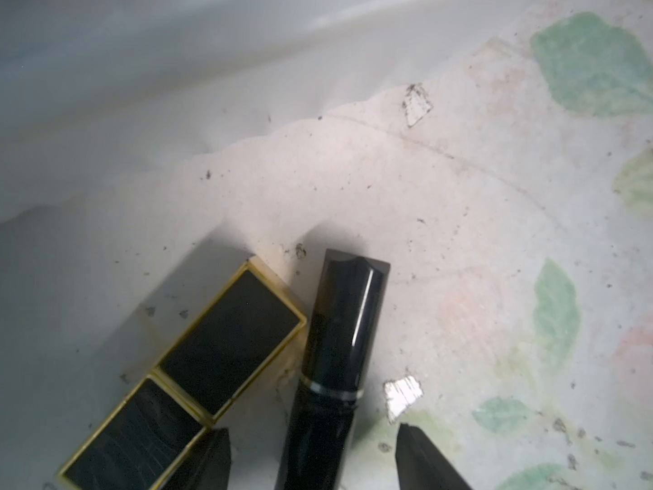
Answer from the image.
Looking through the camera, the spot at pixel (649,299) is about 11.8 centimeters away.
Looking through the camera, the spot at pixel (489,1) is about 10.5 centimeters away.
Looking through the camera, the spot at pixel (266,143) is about 9.8 centimeters away.
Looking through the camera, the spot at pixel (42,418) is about 9.1 centimeters away.
